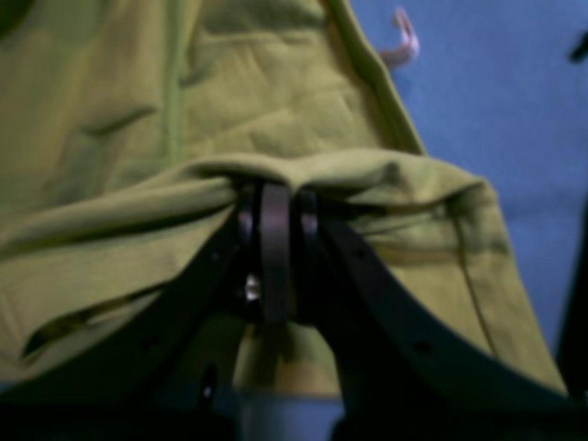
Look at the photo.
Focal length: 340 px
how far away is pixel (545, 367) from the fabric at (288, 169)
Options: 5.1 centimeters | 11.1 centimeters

11.1 centimeters

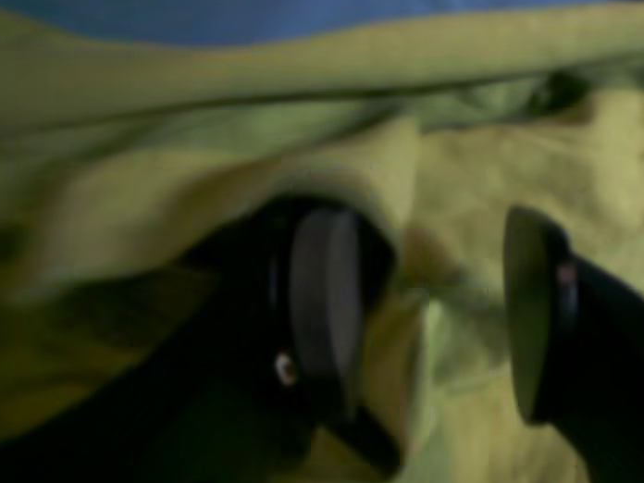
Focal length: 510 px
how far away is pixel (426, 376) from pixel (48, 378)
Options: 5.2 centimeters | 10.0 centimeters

10.0 centimeters

